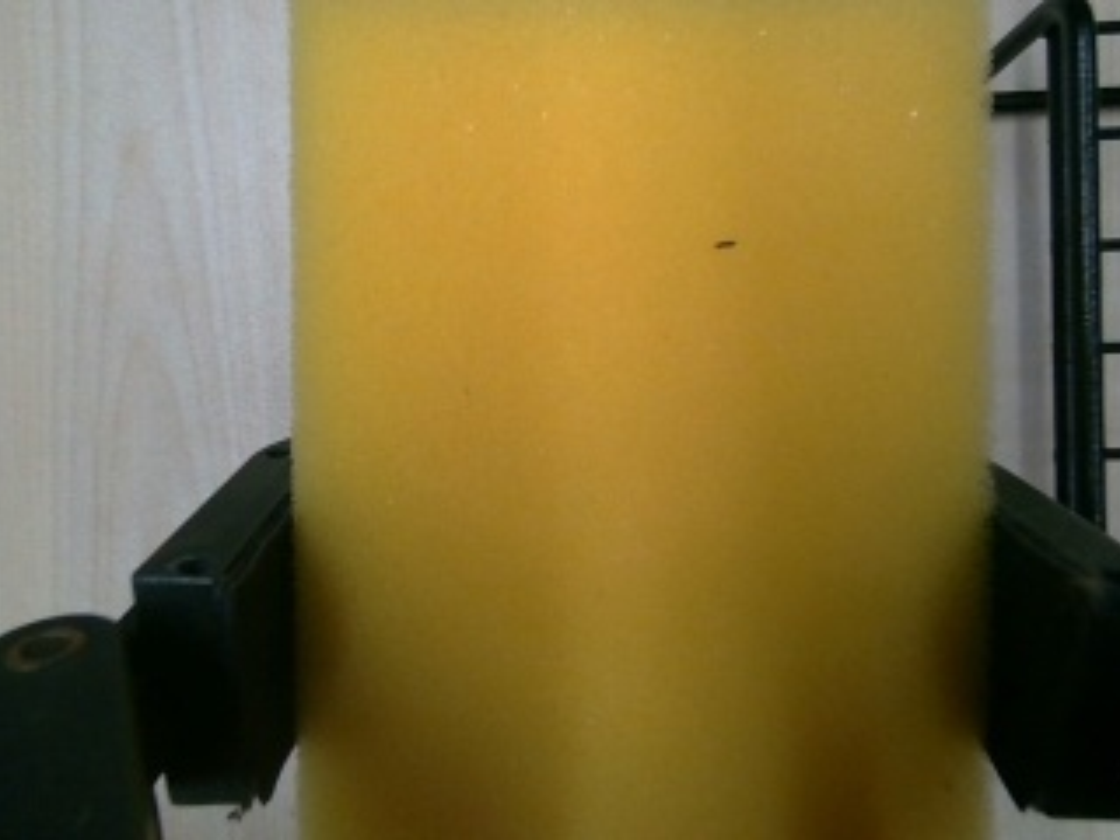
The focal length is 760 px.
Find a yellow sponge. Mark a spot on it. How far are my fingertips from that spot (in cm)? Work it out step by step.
Where the fingertips would meet: at (597, 463), depth ≈ 11.2 cm
Yellow sponge: at (638, 421), depth ≈ 6.0 cm
Ahead = object depth − fingertip depth = 6.0 − 11.2 = -5.2 cm
Right of the fingertips ≈ -0.1 cm
Down from the fingertips ≈ -0.6 cm
Distance = √(ahead² + right² + down²) = √((-5.2)² + (-0.1)² + (-0.6)²) = 5.2 cm
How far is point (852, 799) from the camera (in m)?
0.063
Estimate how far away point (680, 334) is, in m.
0.060
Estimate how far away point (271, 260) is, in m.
0.163
